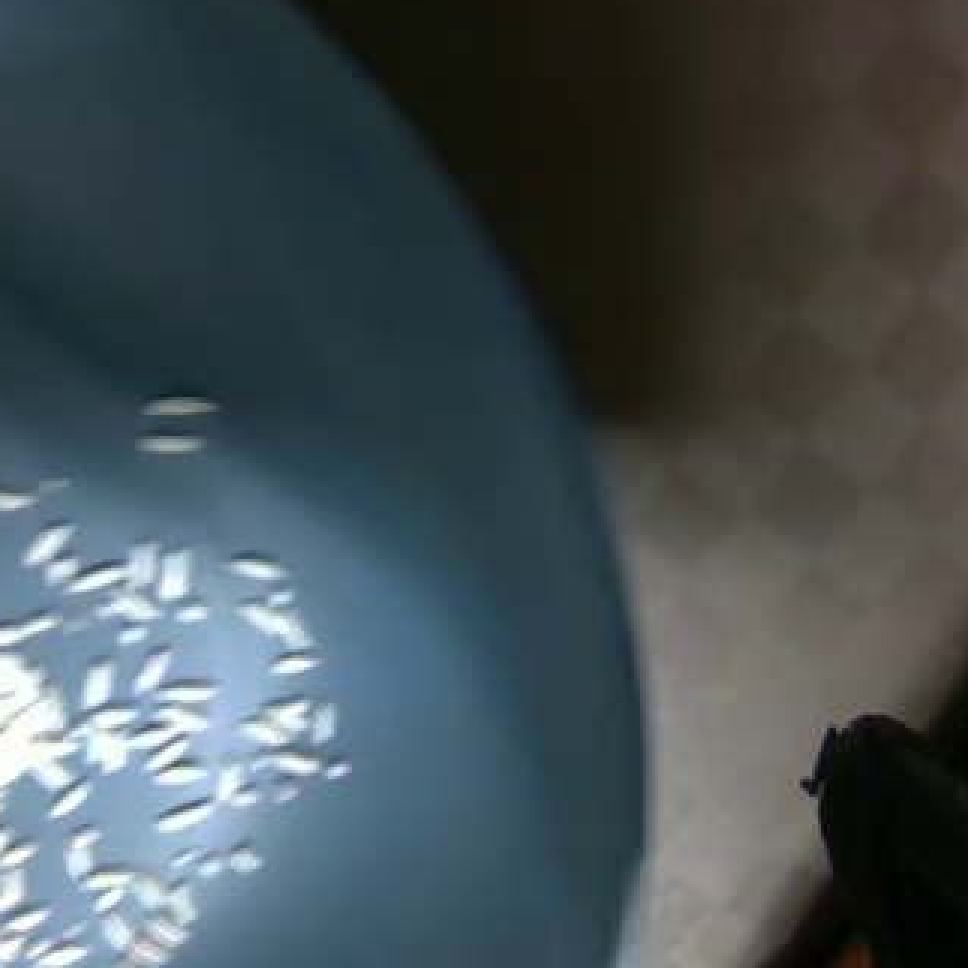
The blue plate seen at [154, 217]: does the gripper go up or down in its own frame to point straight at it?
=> up
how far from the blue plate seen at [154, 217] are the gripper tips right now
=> 7.1 cm
